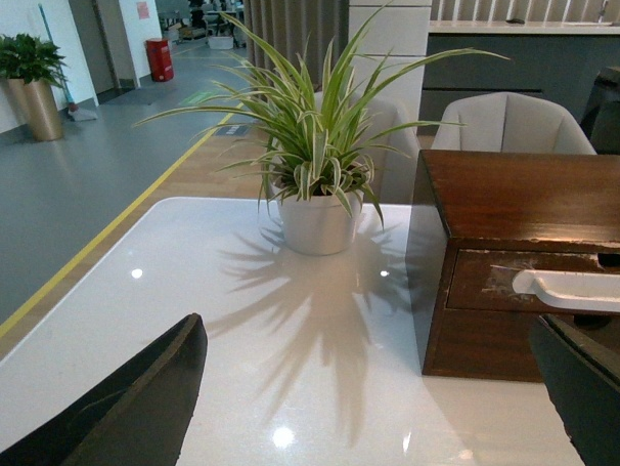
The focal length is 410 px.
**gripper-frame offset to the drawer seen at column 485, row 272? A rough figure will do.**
152 millimeters to the right / 163 millimeters down / 264 millimeters forward.

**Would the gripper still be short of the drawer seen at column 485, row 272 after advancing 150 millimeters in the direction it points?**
Yes.

